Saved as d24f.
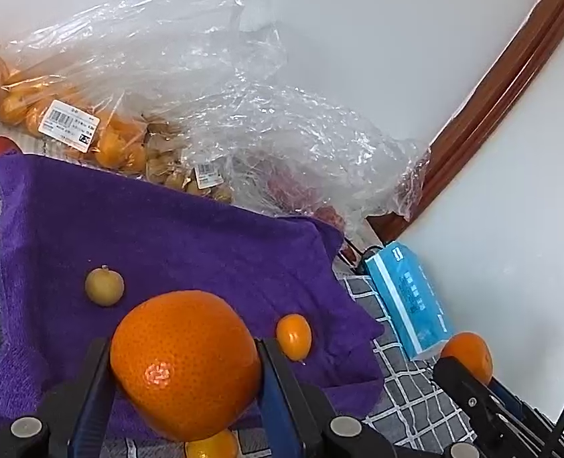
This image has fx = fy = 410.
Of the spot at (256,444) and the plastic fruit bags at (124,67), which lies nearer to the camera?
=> the spot at (256,444)
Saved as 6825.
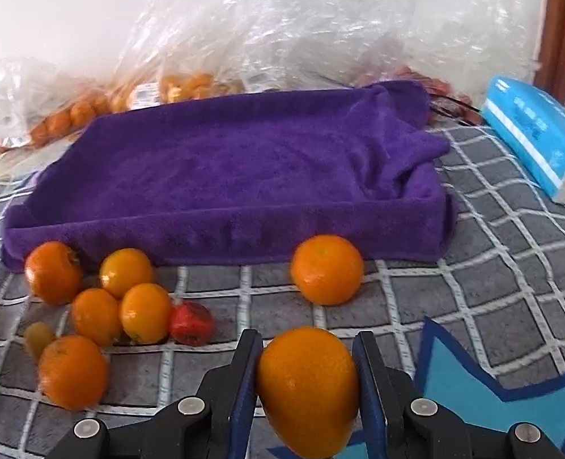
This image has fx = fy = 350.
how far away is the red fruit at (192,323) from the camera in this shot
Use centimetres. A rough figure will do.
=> about 17 cm
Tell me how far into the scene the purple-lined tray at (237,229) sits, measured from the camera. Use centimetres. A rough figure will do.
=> about 21 cm
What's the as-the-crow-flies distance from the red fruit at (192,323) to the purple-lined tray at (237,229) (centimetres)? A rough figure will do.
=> about 6 cm
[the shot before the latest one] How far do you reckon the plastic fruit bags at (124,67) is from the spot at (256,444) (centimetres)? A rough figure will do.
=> about 37 cm
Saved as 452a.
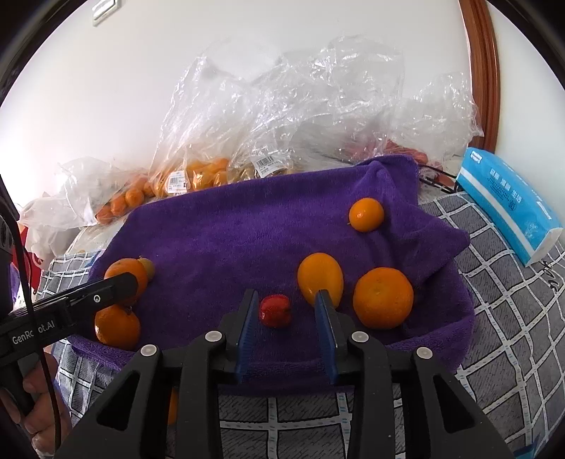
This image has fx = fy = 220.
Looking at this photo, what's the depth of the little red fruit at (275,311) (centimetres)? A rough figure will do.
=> about 13 cm
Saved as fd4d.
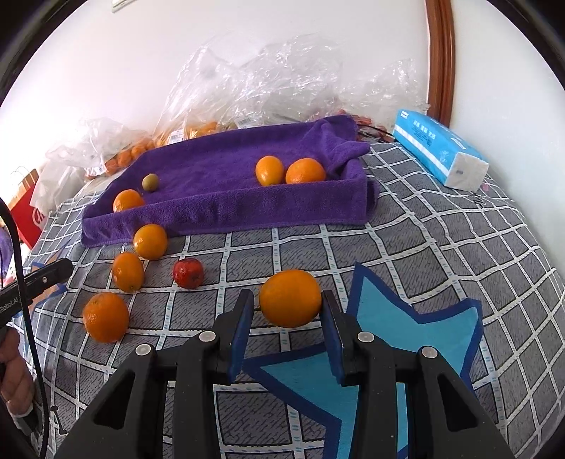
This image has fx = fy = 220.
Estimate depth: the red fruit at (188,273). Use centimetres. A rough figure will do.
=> about 15 cm
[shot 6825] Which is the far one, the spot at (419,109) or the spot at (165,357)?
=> the spot at (419,109)
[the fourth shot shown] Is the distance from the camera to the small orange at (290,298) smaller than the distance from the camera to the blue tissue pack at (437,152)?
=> yes
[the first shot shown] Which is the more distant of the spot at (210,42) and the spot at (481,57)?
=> the spot at (481,57)
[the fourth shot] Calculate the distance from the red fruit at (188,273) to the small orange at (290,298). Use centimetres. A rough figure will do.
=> about 9 cm
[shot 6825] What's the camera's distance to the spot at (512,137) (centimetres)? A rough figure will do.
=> about 29 cm
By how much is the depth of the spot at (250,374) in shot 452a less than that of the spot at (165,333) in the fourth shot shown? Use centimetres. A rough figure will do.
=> 3 cm
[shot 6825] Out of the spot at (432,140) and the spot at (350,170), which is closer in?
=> the spot at (432,140)
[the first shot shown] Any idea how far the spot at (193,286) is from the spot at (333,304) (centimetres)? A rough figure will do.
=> about 16 cm
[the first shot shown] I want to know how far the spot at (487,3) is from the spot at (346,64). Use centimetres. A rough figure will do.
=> about 32 cm
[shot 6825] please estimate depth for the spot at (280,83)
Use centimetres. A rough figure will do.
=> about 39 cm
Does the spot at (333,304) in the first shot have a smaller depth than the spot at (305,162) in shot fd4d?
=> no
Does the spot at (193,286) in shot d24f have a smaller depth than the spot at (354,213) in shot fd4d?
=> no
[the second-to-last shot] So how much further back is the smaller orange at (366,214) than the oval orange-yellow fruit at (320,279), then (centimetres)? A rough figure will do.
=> about 5 cm
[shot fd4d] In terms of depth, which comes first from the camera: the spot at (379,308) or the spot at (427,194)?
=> the spot at (379,308)
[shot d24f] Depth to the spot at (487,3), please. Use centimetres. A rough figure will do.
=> about 58 cm
